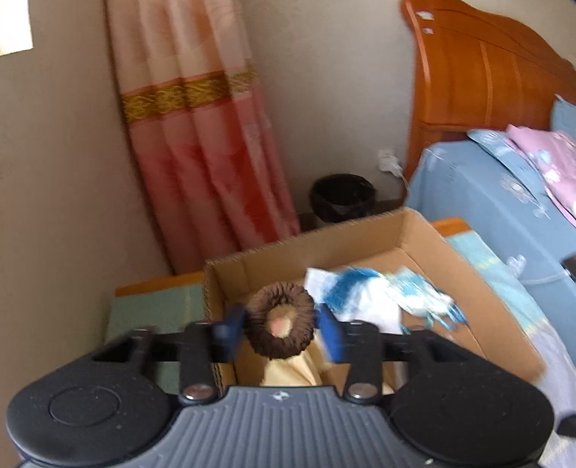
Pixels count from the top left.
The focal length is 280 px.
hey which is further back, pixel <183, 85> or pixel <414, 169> pixel <414, 169>
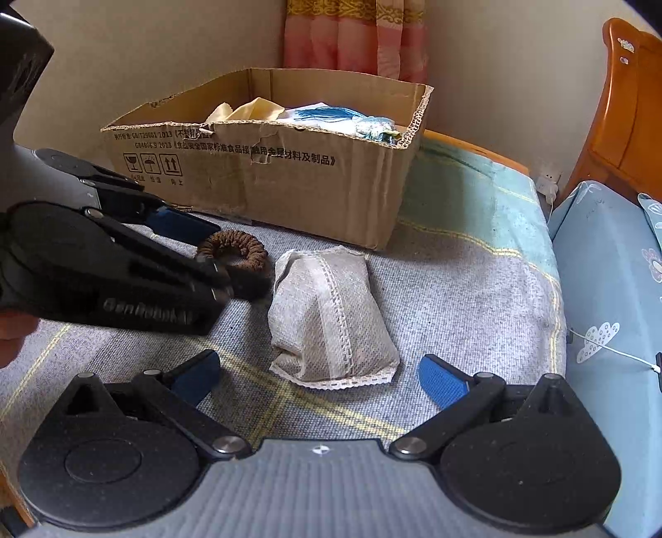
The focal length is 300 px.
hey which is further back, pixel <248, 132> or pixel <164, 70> pixel <164, 70>
